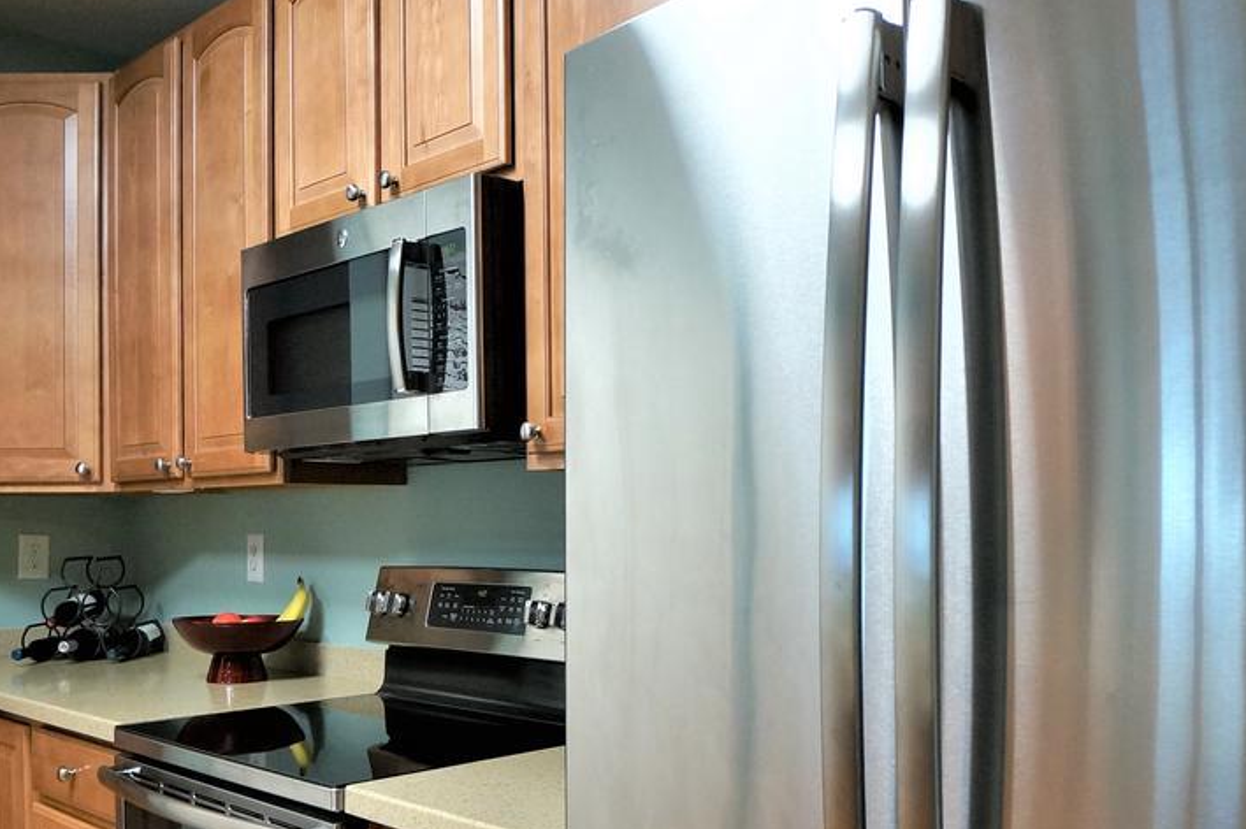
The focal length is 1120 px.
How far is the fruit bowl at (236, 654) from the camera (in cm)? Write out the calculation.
Endpoints: (173, 631), (301, 631)
Physical span: about 31.2 cm
Span in pixels = 301 - 173 = 128 px
Distance = focal length * physical span / span in pixels = 1120 * 31.2 / 128 = 273.0 cm
